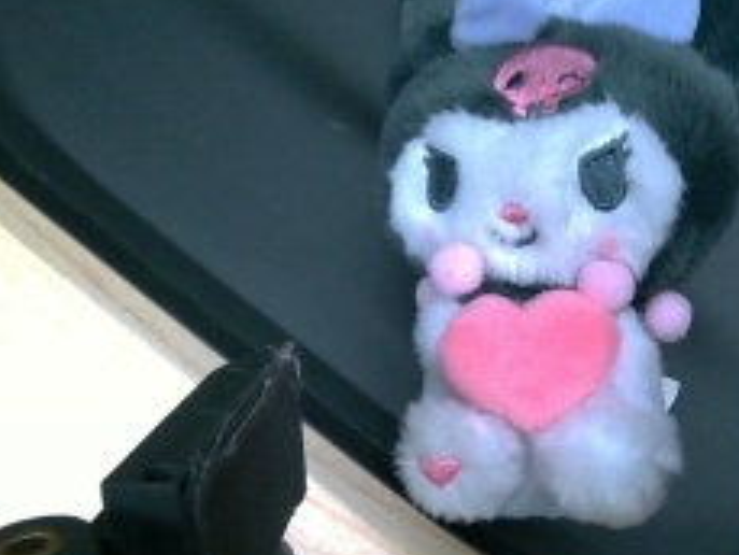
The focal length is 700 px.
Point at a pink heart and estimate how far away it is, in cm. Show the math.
Pixel: (527, 356)
Edges: (458, 314), (599, 385)
Size in the image = √((599 - 458)² + (385 - 314)²) = 158 px
Actual size ≈ 2.8 cm
Distance = focal length × actual size / size in the image = 700 × 2.8 / 158 = 12.4 cm
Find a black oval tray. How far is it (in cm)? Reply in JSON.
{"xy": [169, 104], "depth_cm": 17.7}
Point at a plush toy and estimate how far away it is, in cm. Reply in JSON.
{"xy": [576, 88], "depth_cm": 12.4}
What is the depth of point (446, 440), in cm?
12.3
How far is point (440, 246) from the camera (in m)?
0.13
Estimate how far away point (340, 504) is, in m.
0.17
